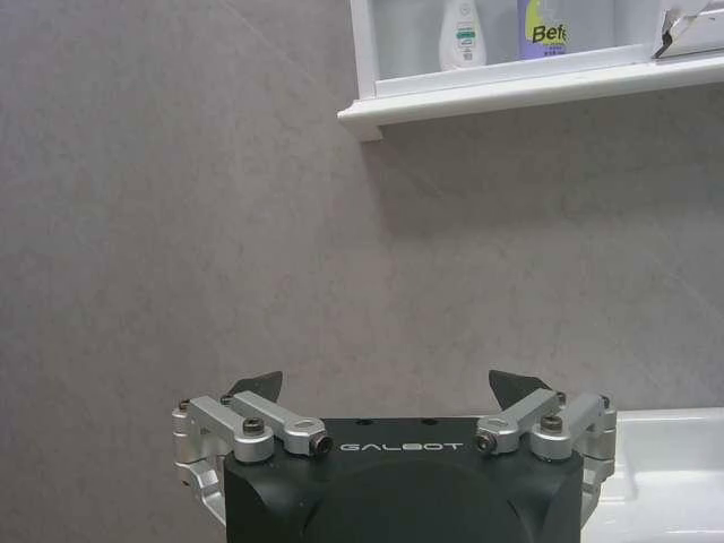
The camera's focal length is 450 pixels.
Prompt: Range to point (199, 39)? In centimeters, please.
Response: 55.5 cm

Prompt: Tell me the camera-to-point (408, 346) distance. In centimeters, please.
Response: 57.6 cm

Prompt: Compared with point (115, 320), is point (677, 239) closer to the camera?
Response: Yep

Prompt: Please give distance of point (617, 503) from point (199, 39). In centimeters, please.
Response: 73.8 cm

